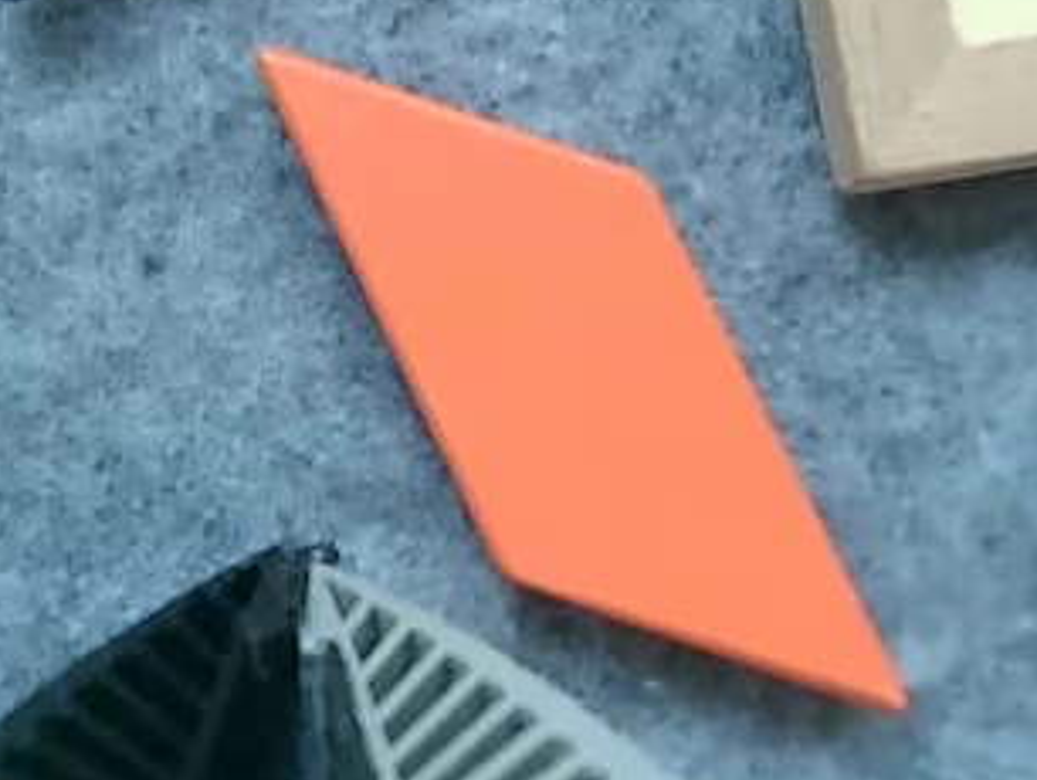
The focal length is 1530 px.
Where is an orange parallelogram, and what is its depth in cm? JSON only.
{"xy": [584, 391], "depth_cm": 12.2}
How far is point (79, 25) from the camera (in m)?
0.14
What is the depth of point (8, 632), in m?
0.13
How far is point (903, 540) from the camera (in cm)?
13.0
